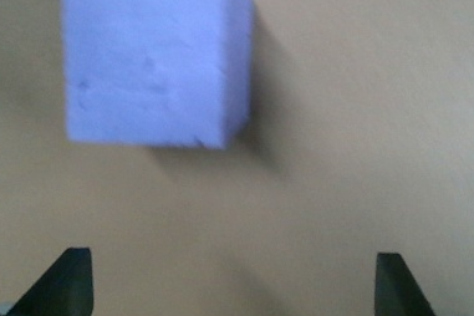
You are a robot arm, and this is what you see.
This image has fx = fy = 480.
gripper-frame offset to the purple block?
Options: left 2.9 centimetres; down 7.2 centimetres; forward 1.7 centimetres | right 2.9 centimetres; down 7.2 centimetres; forward 1.7 centimetres | right 2.9 centimetres; up 7.2 centimetres; forward 1.7 centimetres | left 2.9 centimetres; up 7.2 centimetres; forward 1.7 centimetres
left 2.9 centimetres; up 7.2 centimetres; forward 1.7 centimetres
